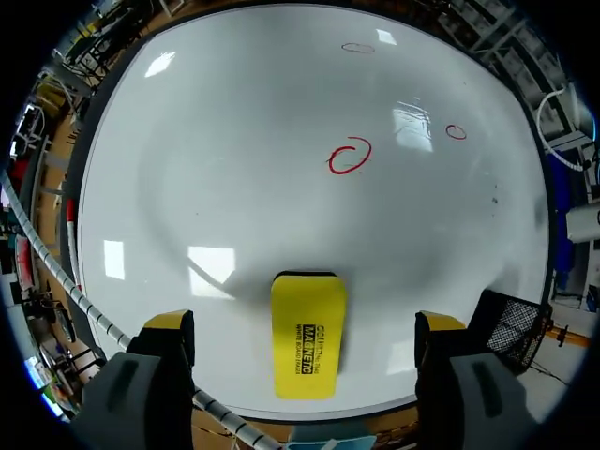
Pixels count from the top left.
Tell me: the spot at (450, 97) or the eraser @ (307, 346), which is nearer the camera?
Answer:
Of the spot at (450, 97) and the eraser @ (307, 346), the one in front from the camera's view is the eraser @ (307, 346).
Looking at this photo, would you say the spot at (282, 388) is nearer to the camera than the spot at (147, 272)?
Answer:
Yes.
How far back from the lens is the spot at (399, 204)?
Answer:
Measured from the camera, the spot at (399, 204) is 15.3 cm away.
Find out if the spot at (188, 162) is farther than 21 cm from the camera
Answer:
No.
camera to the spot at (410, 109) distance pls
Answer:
The spot at (410, 109) has a depth from the camera of 15.7 cm.
